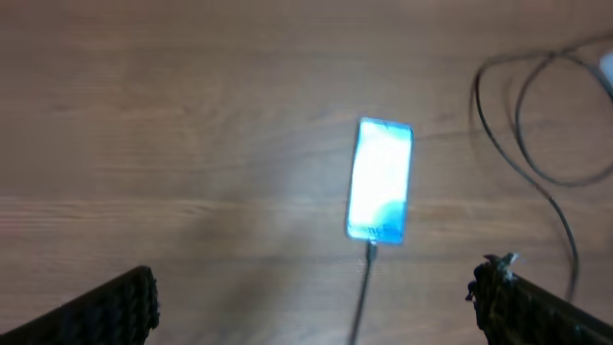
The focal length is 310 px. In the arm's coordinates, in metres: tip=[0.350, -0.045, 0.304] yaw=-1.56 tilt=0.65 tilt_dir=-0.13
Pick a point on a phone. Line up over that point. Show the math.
Phone: at (377, 202)
Going straight down, the gripper lands at: (279, 242)
Gap right in the image ≈ 0.127 m
Gap up in the image ≈ 0.053 m
Image right, in the arm's axes = (cos(yaw), sin(yaw)) = (cos(-1.56), sin(-1.56)) = (0.011, -1.000)
Image up, in the arm's axes = (-sin(yaw), cos(yaw)) = (1.000, 0.011)
Move = gap right × image right + gap up × image up = 0.127 × (0.011, -1.000) + 0.053 × (1.000, 0.011) = (0.054, -0.126) m
Target = tip + move = (0.350, -0.045) + (0.054, -0.126) = (0.404, -0.171) m
Length of the move = √(0.054² + (-0.126)²) = 0.137 m
Lined up already (within 0.02 m)? 0.137 ≥ 0.02, so no
